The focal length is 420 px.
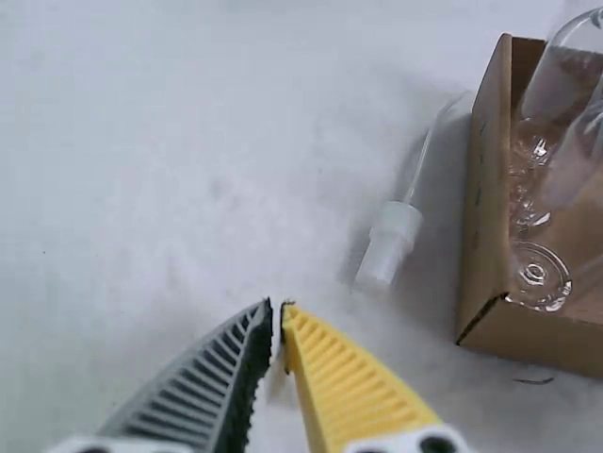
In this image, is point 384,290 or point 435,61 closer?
point 384,290

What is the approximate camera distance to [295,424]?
0.559 ft

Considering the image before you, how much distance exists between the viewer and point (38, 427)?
174 millimetres

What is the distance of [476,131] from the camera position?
0.230m

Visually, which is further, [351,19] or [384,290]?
[351,19]

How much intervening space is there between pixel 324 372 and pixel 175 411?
0.119ft

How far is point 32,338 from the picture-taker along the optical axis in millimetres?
194

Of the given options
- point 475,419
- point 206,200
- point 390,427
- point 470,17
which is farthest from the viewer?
point 470,17

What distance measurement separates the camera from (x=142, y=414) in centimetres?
8.5

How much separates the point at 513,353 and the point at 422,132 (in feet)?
0.421

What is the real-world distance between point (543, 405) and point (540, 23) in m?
0.252

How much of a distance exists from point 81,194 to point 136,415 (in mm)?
183

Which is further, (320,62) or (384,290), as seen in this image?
(320,62)

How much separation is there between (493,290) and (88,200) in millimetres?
207

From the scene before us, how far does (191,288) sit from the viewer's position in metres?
0.202

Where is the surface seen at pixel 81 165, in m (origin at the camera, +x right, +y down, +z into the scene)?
(-0.128, -0.035, 0.246)

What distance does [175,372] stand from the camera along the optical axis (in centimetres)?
9.7

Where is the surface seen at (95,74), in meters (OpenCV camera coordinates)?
(-0.141, -0.104, 0.289)

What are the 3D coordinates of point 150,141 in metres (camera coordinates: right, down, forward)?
(-0.091, -0.051, 0.252)

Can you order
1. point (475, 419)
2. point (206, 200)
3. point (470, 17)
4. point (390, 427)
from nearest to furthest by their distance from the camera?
1. point (390, 427)
2. point (475, 419)
3. point (206, 200)
4. point (470, 17)

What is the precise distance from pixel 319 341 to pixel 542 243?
13.2cm

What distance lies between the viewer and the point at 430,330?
0.600 feet

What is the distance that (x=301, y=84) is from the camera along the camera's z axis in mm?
272
